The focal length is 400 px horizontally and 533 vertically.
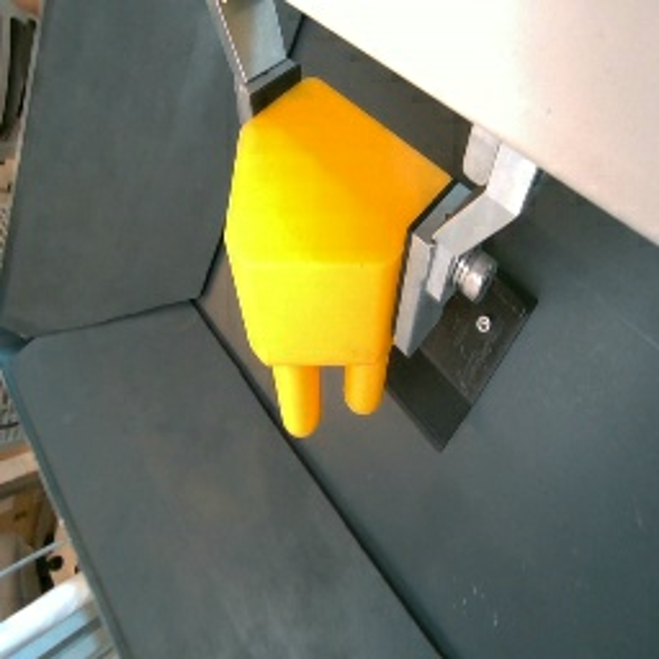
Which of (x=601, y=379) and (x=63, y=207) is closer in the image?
(x=601, y=379)

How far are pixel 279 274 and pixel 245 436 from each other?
0.333 m

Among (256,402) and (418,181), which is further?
(256,402)

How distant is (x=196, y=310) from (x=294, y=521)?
0.230m

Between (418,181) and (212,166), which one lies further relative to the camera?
(212,166)

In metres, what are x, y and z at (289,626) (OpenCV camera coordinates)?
(-0.029, 0.198, 0.354)

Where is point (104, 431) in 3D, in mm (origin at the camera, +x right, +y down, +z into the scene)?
(-236, 83, 432)

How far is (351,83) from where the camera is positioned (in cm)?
36.3

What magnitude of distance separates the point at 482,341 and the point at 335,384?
14.2cm

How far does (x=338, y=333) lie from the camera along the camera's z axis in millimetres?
127

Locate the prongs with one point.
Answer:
(364, 389)

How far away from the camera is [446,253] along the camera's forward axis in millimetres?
105

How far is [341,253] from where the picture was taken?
0.109 metres

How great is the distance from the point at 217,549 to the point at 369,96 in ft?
1.129

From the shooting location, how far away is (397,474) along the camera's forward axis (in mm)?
364

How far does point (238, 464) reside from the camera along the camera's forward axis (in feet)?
1.351

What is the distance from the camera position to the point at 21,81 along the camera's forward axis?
1505 millimetres

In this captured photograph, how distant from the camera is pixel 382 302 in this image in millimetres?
118
